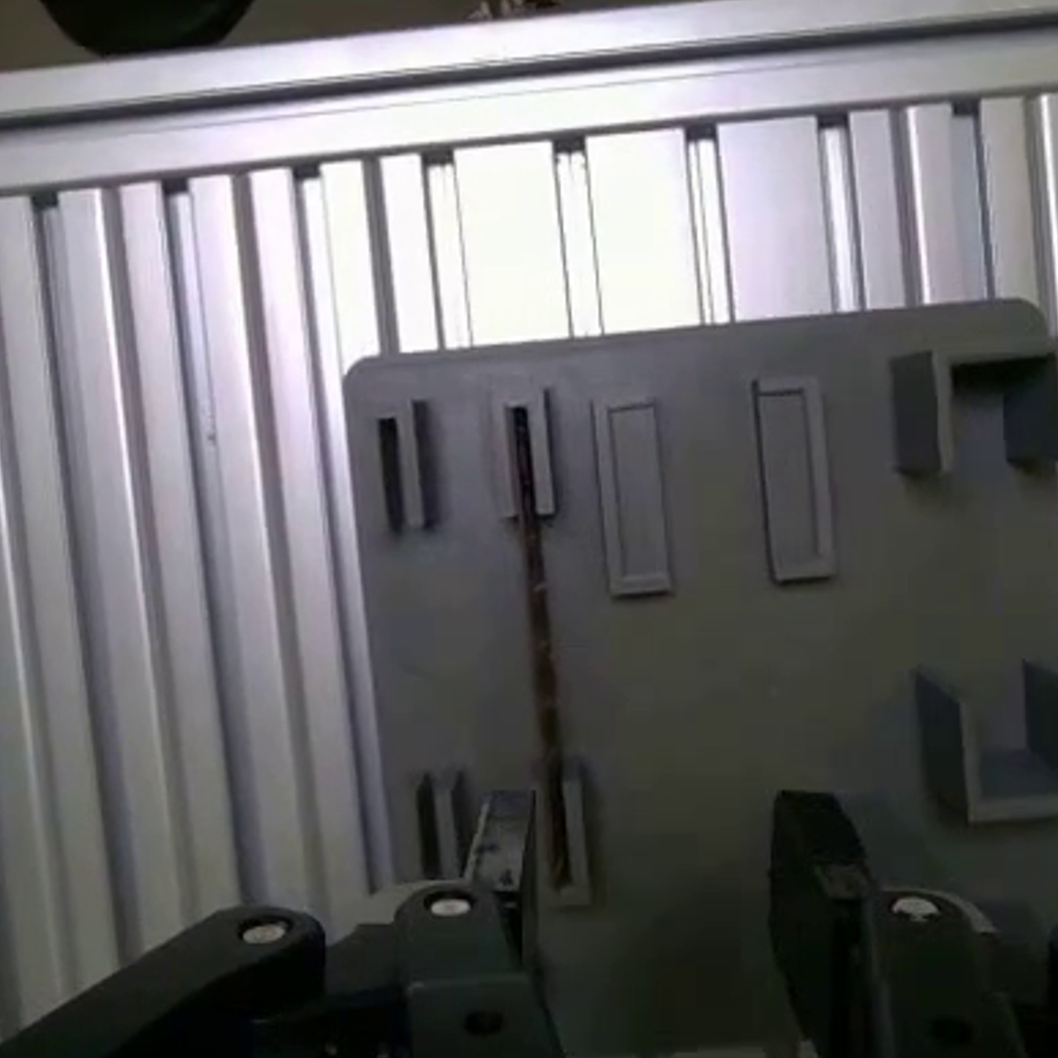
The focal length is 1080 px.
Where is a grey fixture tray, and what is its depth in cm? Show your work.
Pixel: (799, 523)
Edges: (705, 330), (772, 1035)
Size in the image = sqrt((772 - 705)^2 + (1035 - 330)^2) = 708 px
Actual size: about 21.4 cm
Distance from the camera = focal length * actual size / size in the image = 1080 * 21.4 / 708 = 32.6 cm
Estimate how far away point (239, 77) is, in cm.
31.9
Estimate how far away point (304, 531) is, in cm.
32.5
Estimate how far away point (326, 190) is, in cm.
32.2
